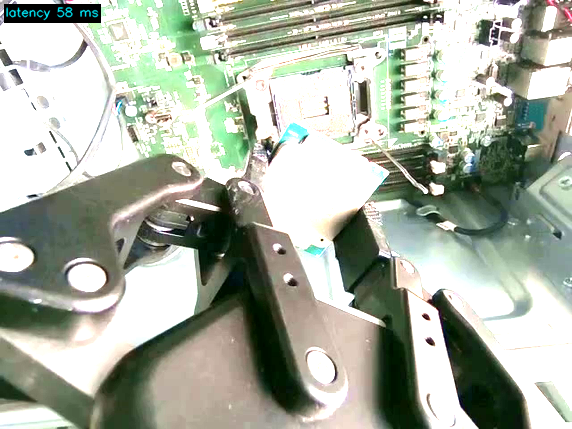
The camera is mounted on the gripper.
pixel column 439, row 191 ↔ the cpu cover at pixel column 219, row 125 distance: 18 centimetres
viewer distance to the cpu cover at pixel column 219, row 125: 27 centimetres
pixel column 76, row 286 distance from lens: 6 centimetres
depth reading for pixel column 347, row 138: 27 centimetres
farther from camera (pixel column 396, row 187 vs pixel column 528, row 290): Pixel column 396, row 187
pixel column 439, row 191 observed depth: 28 centimetres
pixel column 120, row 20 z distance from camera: 23 centimetres
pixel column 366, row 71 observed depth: 24 centimetres
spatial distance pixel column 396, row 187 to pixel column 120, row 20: 24 centimetres
